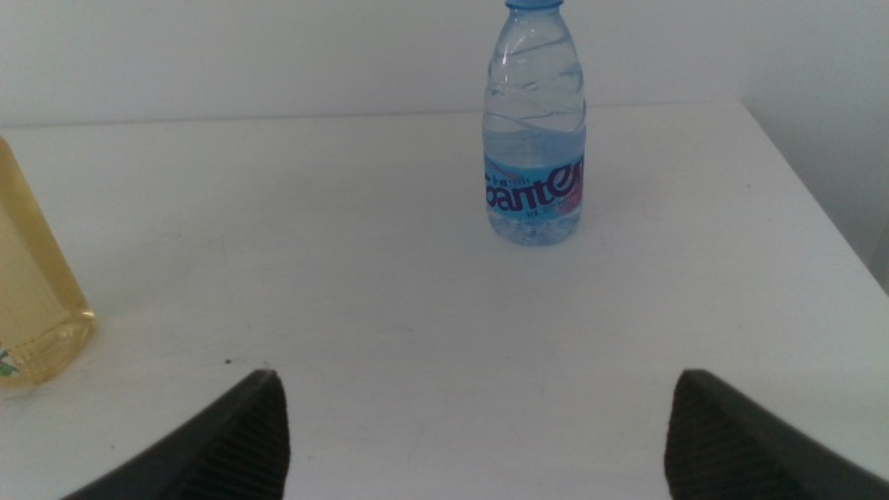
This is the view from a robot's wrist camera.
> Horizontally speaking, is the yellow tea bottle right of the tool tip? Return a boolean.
false
